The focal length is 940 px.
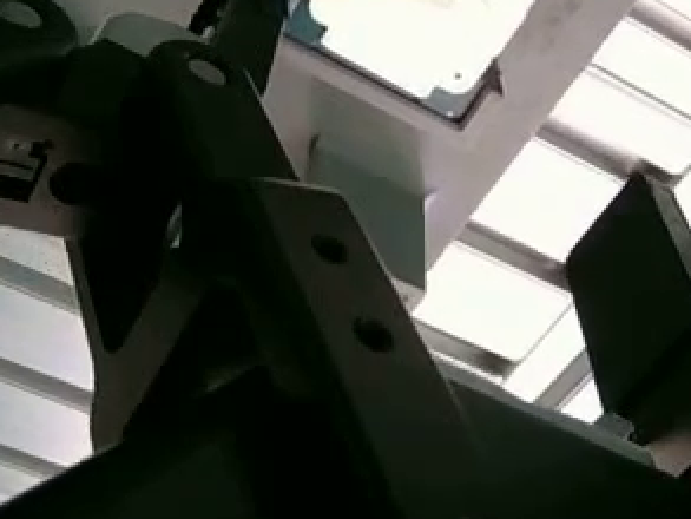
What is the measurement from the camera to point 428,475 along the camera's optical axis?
72 millimetres

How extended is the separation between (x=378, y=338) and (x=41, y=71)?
4.9 centimetres

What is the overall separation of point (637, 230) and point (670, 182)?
11.9 cm

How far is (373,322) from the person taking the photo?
84 millimetres

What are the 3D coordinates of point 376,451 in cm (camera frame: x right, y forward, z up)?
(0.2, 7.2, -1.4)

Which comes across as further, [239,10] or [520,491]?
[239,10]

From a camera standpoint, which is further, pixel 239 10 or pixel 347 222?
pixel 239 10

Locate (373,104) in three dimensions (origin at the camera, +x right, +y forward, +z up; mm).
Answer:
(7, 221, 37)

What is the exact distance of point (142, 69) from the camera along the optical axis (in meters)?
0.111

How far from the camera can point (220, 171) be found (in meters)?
0.097

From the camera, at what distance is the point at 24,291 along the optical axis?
0.941 feet

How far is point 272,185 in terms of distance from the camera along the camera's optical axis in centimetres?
9.5

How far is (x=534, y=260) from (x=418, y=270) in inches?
2.45

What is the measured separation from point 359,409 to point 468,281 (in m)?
0.206

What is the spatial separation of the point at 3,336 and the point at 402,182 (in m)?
0.139

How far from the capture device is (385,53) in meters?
0.209

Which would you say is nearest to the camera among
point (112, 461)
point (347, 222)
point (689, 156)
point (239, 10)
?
point (112, 461)

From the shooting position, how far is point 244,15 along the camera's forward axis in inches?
5.17

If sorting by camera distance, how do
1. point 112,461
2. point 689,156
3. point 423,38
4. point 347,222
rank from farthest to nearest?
point 689,156 → point 423,38 → point 347,222 → point 112,461

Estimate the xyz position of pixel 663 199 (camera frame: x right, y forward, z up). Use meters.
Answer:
(0.051, 0.148, 0.010)

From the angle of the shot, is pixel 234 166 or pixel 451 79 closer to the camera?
pixel 234 166

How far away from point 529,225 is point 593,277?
0.383 feet

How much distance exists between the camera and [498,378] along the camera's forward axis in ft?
0.990
